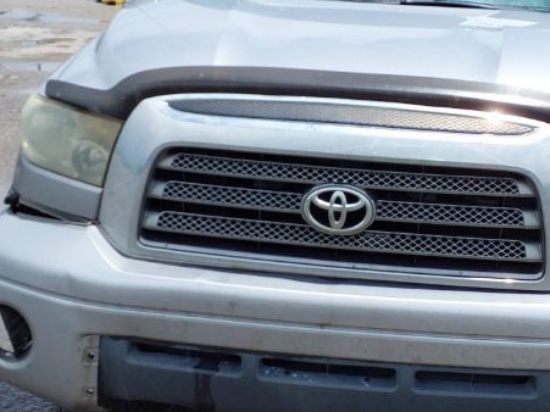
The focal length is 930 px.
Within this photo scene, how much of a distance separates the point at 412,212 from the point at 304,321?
392mm

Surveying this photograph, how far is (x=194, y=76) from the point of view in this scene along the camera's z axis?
2.43m

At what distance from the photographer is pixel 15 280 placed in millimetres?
2483

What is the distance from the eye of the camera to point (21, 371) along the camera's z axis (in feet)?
8.40

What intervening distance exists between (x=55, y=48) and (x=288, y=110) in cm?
962

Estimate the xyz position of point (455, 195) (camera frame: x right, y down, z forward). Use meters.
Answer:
(0.46, -0.03, 2.36)

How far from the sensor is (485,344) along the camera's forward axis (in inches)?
90.5

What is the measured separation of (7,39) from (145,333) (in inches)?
407

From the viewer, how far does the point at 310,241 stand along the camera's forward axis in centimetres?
240

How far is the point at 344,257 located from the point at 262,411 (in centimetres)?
45

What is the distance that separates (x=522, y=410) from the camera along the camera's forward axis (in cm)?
236

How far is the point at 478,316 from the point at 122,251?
929 millimetres

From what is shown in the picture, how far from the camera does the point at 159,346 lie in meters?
2.44

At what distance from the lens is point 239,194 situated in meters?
2.41

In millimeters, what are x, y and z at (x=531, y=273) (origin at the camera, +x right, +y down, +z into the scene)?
(659, 174, 2374)

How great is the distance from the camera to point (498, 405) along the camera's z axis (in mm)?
2351

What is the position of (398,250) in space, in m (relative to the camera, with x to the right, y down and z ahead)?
(0.32, 0.11, 2.39)

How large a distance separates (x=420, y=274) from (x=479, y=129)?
0.40m
